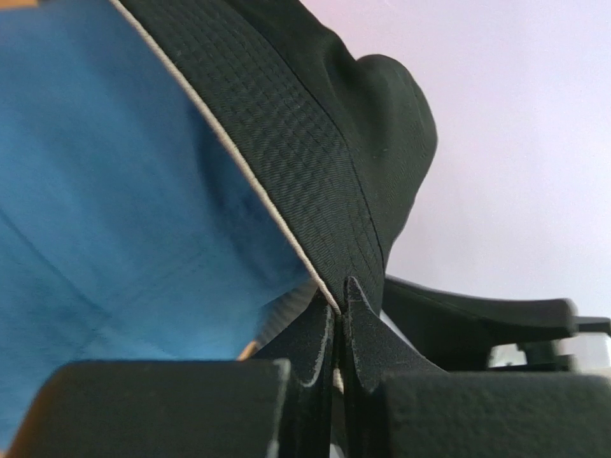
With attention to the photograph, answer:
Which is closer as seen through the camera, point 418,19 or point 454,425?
point 454,425

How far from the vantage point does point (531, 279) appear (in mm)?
703

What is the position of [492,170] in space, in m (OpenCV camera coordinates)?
(0.306, -0.096, 0.651)

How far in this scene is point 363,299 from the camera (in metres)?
0.118

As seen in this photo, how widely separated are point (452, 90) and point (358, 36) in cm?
16.7

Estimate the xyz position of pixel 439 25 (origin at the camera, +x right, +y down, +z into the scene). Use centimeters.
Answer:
(19.9, -30.2, 59.5)

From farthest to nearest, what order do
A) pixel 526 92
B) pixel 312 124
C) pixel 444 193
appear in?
pixel 444 193
pixel 526 92
pixel 312 124

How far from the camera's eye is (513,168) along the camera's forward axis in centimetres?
64.1

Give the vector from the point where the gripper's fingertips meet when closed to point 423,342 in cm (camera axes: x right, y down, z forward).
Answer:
(6.2, 5.1, 10.5)

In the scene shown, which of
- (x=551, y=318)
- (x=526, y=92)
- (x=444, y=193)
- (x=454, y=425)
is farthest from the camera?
(x=444, y=193)

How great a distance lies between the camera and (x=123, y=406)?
33 millimetres

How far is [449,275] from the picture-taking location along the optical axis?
742mm

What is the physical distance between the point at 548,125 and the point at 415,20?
0.847ft

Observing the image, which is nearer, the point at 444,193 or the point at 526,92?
the point at 526,92

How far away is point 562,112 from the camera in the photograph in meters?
0.592

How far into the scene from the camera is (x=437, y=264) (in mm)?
740

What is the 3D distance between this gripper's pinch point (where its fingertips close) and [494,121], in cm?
58.4

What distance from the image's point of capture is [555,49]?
1.851ft

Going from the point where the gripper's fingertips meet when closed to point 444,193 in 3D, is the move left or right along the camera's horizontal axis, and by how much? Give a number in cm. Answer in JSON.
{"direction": "right", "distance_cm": 22.5}

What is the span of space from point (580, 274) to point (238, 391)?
0.811m

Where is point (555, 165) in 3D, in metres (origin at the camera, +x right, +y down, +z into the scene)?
(0.399, -0.101, 0.622)

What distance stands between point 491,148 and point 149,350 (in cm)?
61.5

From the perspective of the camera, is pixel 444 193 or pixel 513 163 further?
pixel 444 193

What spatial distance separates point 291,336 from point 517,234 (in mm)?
695

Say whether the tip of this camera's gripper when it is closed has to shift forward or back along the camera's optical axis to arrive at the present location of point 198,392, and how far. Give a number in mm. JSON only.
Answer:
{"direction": "back", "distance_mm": 115}

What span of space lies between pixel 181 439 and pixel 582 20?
28.20 inches

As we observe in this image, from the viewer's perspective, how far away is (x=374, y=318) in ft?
0.335
